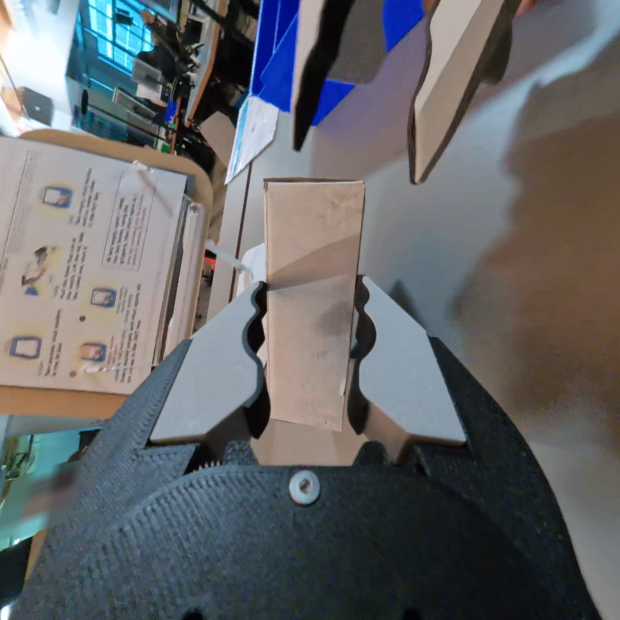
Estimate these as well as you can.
Which is closer to the camera if you compare the surface at column 141, row 128 and the surface at column 406, row 606? Return JSON. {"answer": "surface at column 406, row 606"}
Which is closer to the camera if you compare the surface at column 526, row 578 and the surface at column 239, row 126? Return JSON. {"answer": "surface at column 526, row 578"}
Which is closer to the camera if you compare the surface at column 521, row 121 and the surface at column 543, row 395? Return JSON. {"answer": "surface at column 543, row 395"}
What's the distance from my viewpoint to the surface at column 610, row 144, in inches? Roughly is fine. Return JSON. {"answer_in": 6}
Work out how far the surface at column 521, row 121 is from the surface at column 543, row 395. Measure in inches. Roughly is fine. Return JSON. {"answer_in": 7}
Let me check the distance from the surface at column 239, row 126 to the surface at column 141, row 128. Measure in inches. Roughly is fine. Return JSON. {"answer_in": 212}
Could you tell me how far apart the surface at column 610, row 144 and the surface at column 406, row 606 really are, in inches? Roughly is fine. Return JSON. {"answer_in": 9}
